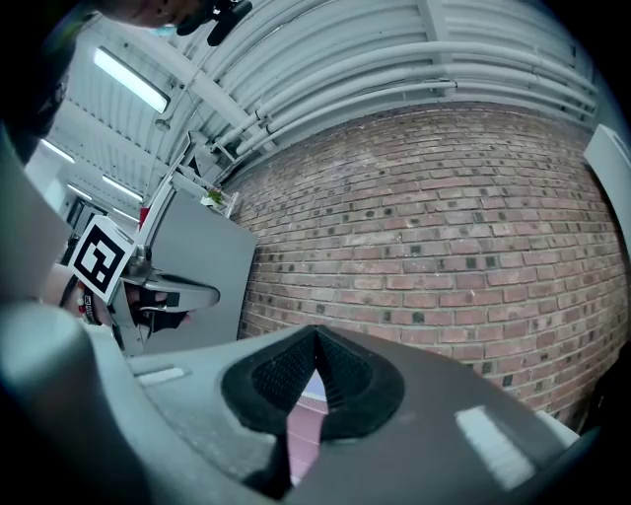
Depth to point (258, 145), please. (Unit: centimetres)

122.9 cm

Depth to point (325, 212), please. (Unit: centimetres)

75.2 cm

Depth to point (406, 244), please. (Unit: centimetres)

50.9 cm

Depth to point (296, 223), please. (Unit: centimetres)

83.4 cm

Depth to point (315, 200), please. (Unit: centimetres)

82.2 cm

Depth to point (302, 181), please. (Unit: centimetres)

94.7 cm

